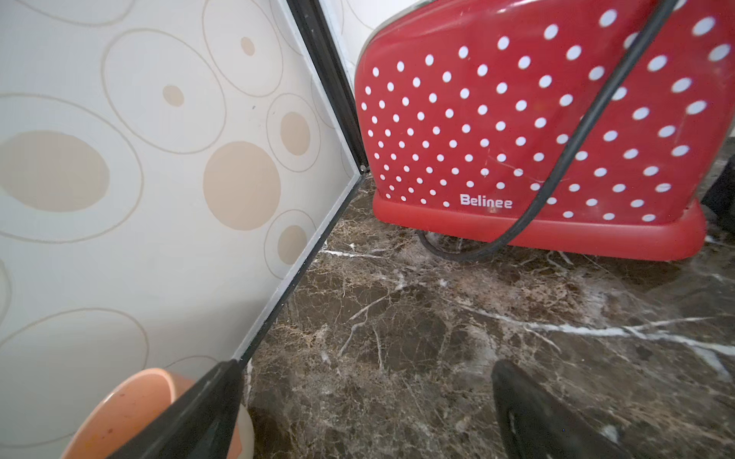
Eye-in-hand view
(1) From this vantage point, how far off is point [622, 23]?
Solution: Roughly 13 cm from the viewpoint.
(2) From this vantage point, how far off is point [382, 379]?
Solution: Roughly 22 cm from the viewpoint.
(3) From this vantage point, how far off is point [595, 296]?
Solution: Roughly 20 cm from the viewpoint.
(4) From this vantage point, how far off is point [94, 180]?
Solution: Roughly 22 cm from the viewpoint.
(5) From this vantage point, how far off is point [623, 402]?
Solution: Roughly 16 cm from the viewpoint.
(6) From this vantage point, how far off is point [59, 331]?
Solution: Roughly 21 cm from the viewpoint.
